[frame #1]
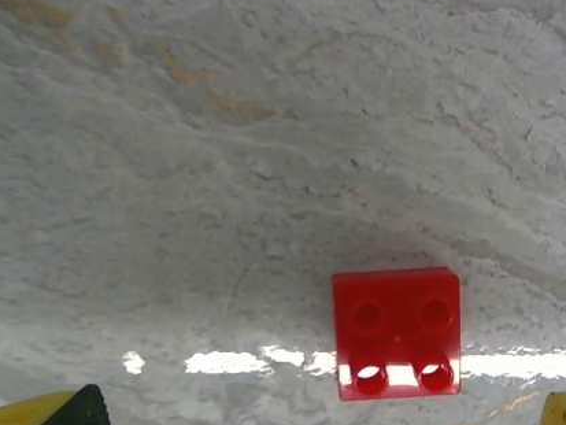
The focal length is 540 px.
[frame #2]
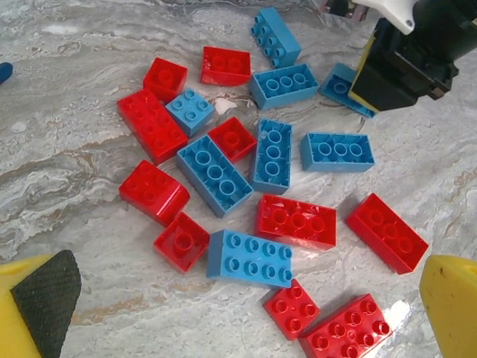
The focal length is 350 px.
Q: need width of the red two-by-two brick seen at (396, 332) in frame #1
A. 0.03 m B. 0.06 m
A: A. 0.03 m
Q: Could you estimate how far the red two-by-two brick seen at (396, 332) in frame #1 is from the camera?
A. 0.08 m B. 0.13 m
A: B. 0.13 m
